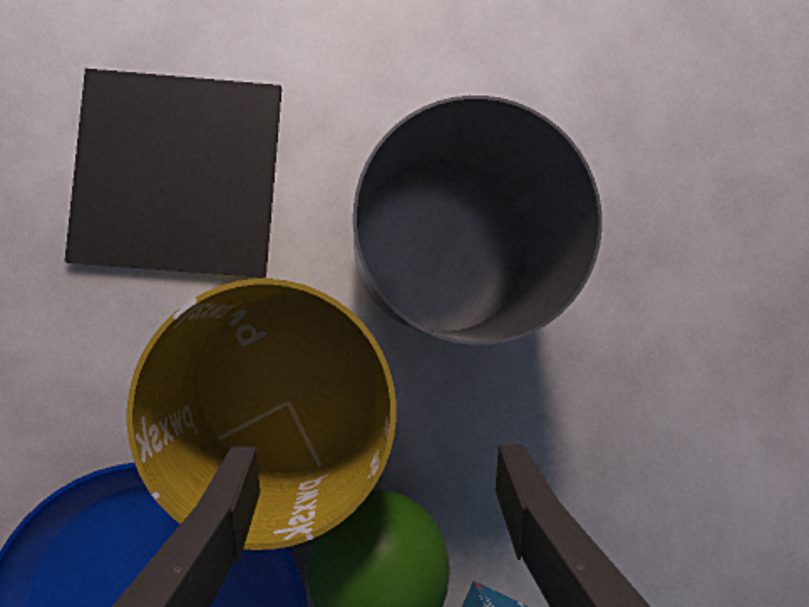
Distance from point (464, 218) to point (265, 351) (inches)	4 inches
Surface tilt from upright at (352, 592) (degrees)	67°
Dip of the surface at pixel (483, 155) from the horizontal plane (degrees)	90°
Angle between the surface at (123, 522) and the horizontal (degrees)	0°
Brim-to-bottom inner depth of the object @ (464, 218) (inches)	3 inches
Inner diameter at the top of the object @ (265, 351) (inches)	3 inches
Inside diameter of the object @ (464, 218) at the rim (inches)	3 inches
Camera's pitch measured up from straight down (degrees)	6°
